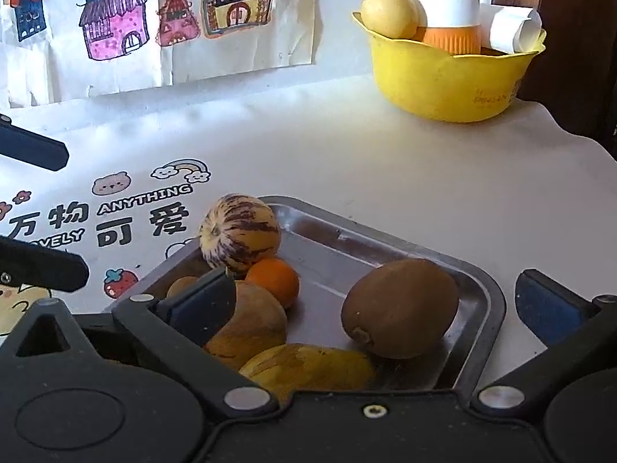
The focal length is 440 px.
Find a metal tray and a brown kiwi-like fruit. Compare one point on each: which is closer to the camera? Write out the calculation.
Metal tray: at (329, 249), depth ≈ 29.7 cm
Brown kiwi-like fruit: at (397, 312), depth ≈ 20.4 cm
Depths: 20.4 < 29.7
Closer to the camera: brown kiwi-like fruit
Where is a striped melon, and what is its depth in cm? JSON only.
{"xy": [240, 233], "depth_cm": 24.5}
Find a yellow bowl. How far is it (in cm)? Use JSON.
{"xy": [426, 81], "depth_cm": 41.6}
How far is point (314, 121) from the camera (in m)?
0.454
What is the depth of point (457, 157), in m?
0.410
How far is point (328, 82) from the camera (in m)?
0.535
